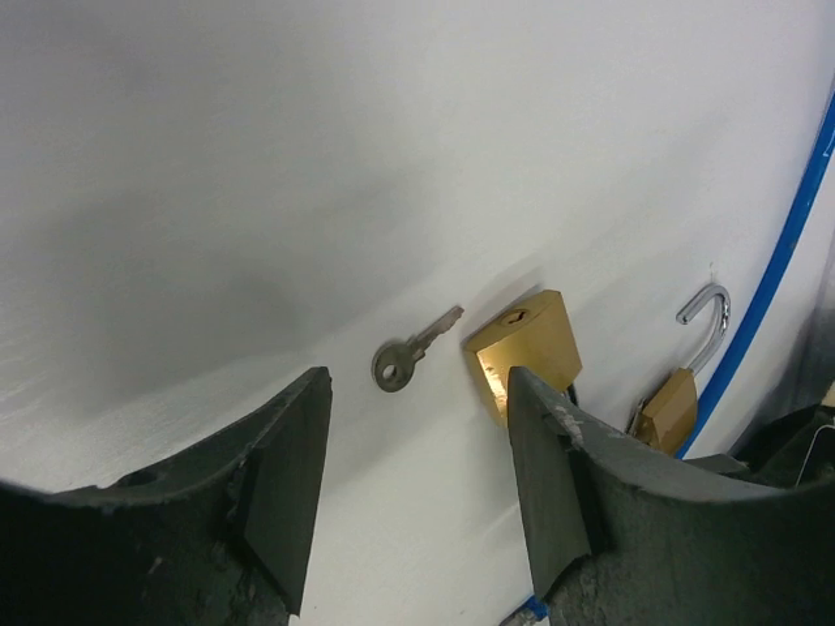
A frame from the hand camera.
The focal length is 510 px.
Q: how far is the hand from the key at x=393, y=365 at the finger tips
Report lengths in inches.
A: 1.4 inches
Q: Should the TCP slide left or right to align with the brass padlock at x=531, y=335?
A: right
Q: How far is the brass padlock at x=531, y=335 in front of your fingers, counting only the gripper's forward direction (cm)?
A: 4.3 centimetres
